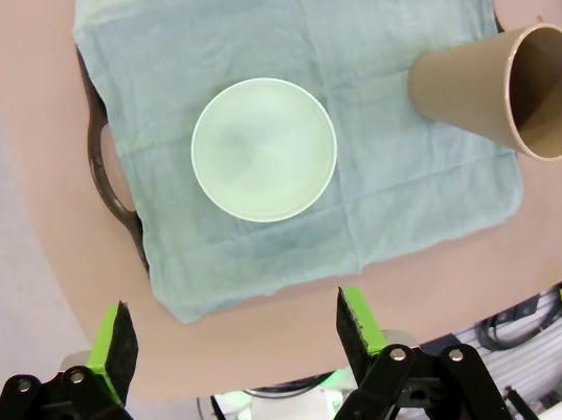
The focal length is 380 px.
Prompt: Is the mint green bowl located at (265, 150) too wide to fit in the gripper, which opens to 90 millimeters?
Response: yes

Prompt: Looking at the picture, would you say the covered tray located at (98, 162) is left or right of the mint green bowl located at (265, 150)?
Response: left

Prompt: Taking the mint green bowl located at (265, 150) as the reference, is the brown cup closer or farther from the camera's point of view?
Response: closer

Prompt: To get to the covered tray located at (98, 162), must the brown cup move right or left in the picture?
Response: left

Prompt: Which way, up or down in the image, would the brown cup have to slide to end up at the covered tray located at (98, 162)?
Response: down

